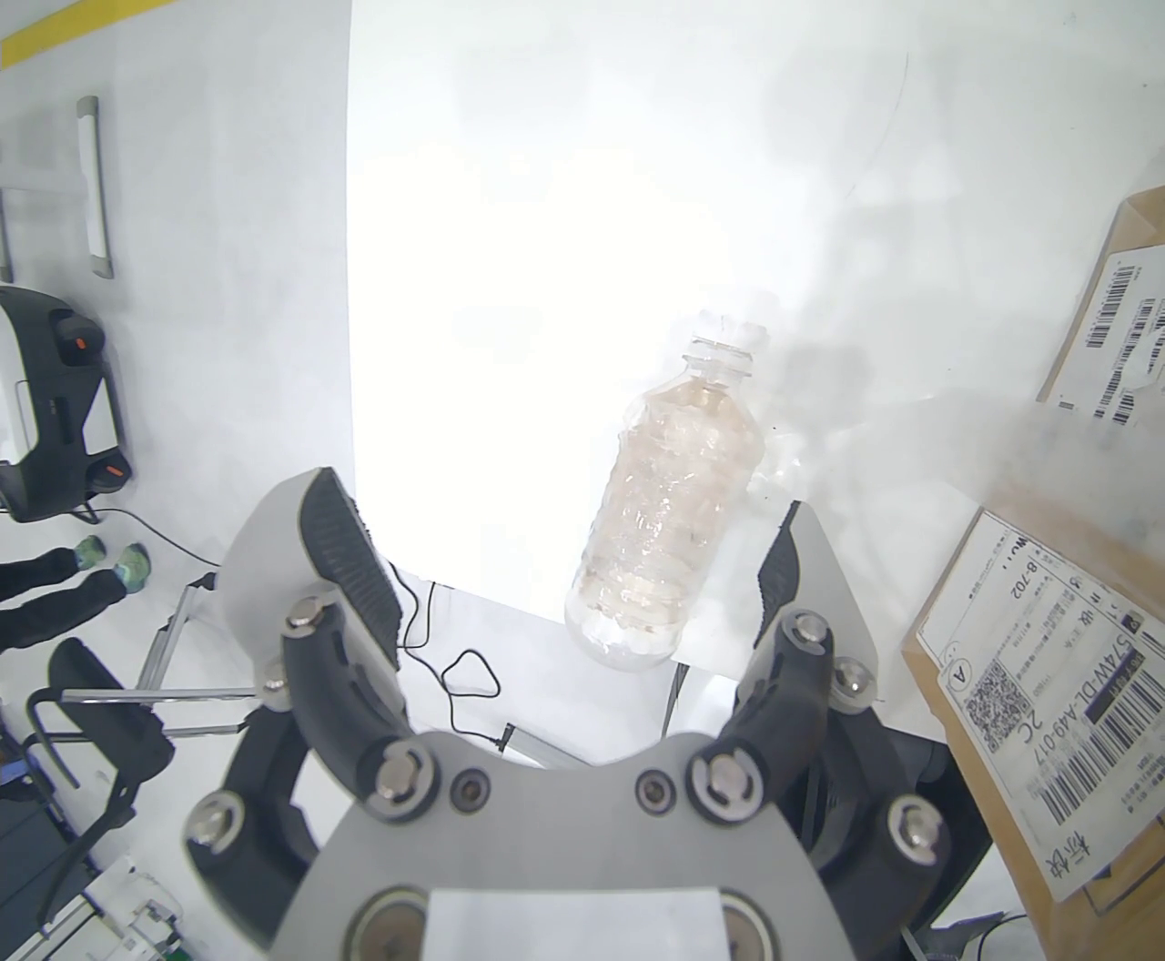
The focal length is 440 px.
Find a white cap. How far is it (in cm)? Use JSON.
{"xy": [717, 328], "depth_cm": 21.9}
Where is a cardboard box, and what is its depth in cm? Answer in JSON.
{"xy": [1029, 615], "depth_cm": 15.6}
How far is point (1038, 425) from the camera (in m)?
0.188
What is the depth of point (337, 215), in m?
0.914
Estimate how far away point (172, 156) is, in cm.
100.2
